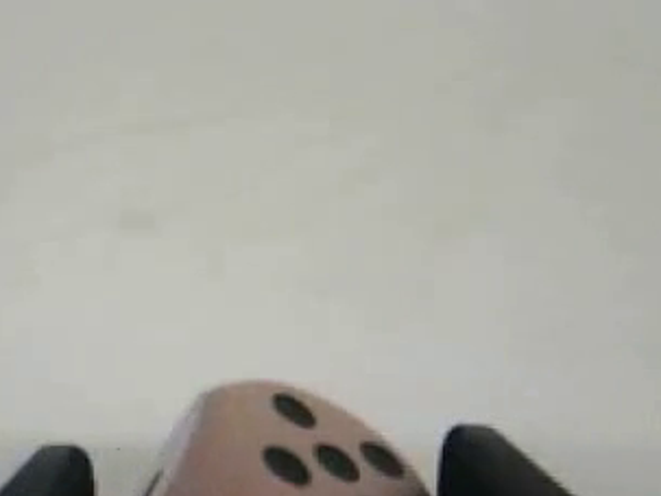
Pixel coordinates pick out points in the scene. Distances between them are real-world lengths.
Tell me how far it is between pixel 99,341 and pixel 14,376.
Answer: 20 mm.
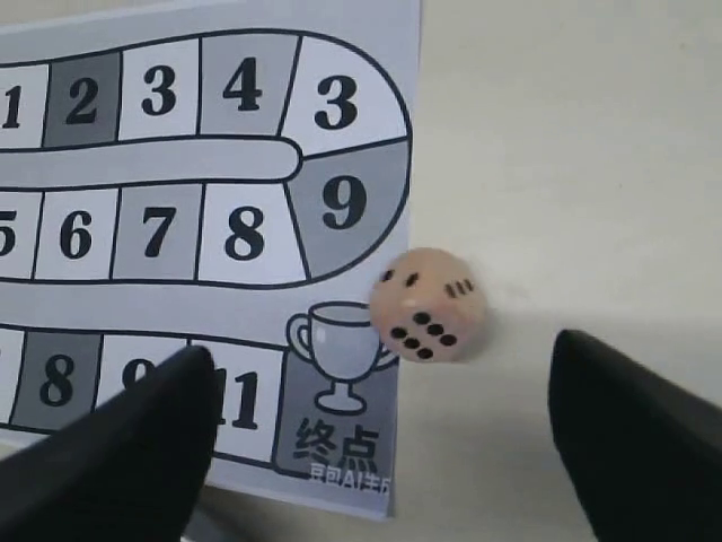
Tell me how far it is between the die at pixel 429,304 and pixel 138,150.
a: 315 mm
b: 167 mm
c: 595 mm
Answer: b: 167 mm
